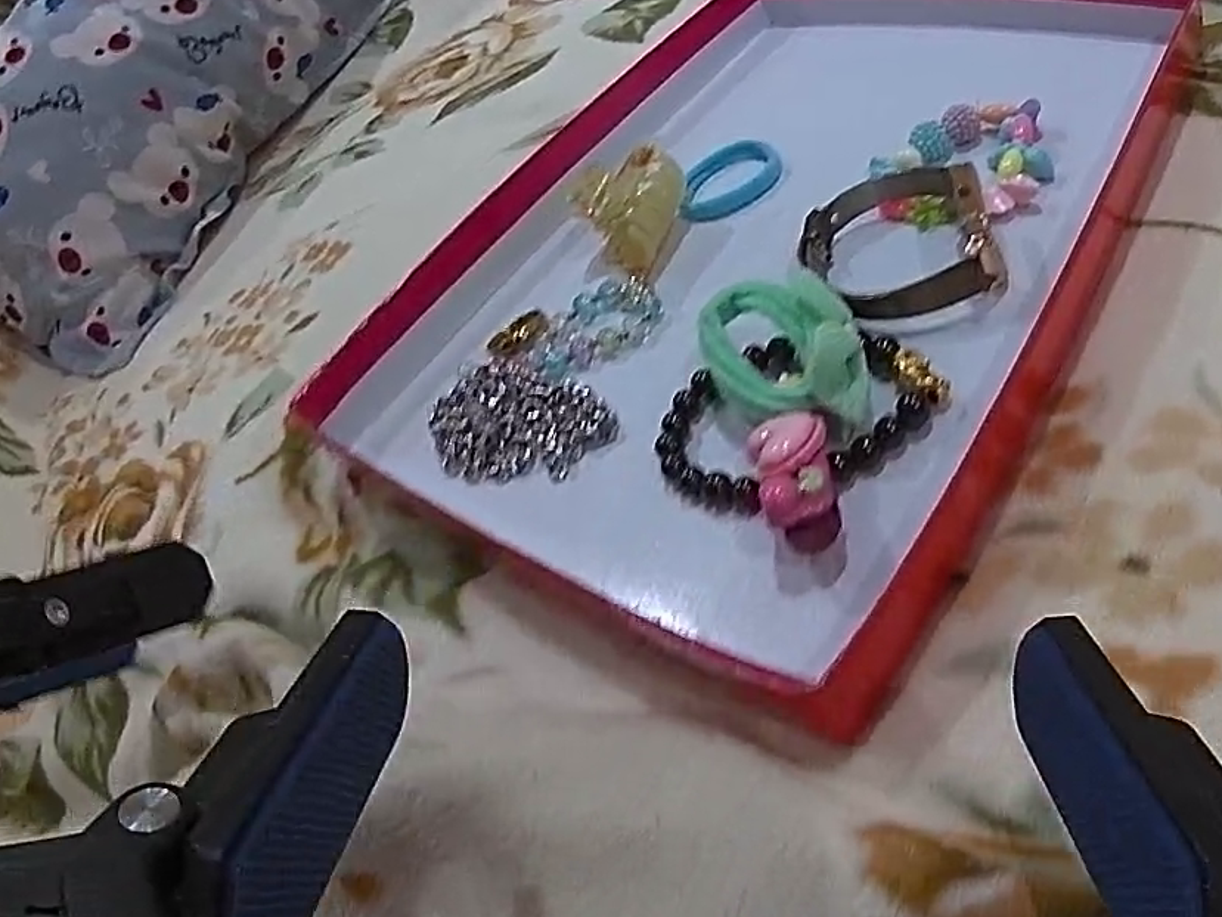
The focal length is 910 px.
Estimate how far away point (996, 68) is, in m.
0.319
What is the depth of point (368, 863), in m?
0.173
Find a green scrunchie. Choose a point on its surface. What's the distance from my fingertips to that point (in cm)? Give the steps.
Where the fingertips would meet: at (710, 627), depth ≈ 12.9 cm
Green scrunchie: at (803, 306), depth ≈ 22.9 cm
Ahead = object depth − fingertip depth = 22.9 − 12.9 = 10.0 cm
Right of the fingertips ≈ 2.4 cm
Down from the fingertips ≈ -5.4 cm
Distance = √(ahead² + right² + down²) = √(10.0² + 2.4² + (-5.4)²) = 11.6 cm
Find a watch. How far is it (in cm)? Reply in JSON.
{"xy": [976, 273], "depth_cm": 23.0}
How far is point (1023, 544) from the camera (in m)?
0.179
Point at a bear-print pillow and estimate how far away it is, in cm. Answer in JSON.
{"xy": [58, 186], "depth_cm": 52.3}
